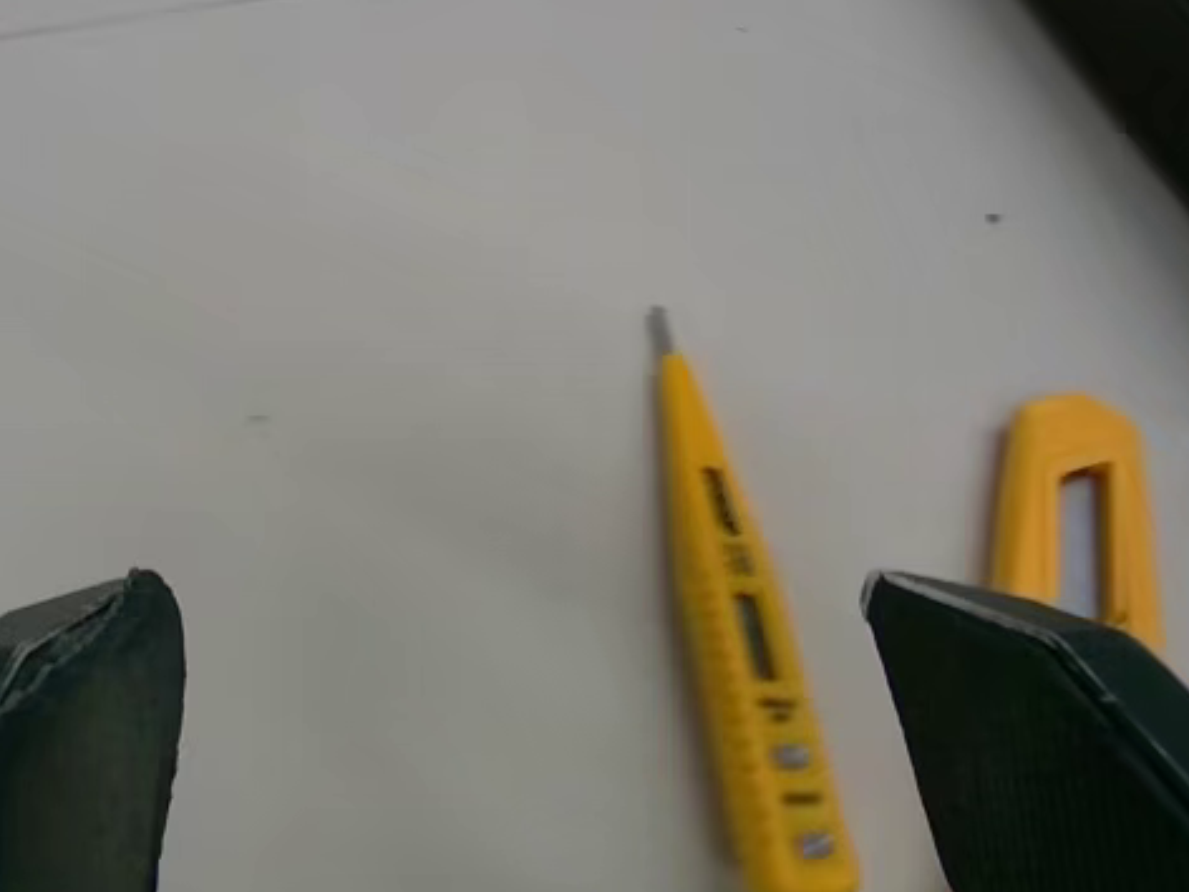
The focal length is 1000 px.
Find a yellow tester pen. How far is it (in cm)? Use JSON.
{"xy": [787, 830], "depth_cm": 14.9}
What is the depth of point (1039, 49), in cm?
23.4
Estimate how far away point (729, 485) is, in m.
0.18
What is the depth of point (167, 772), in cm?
9.3
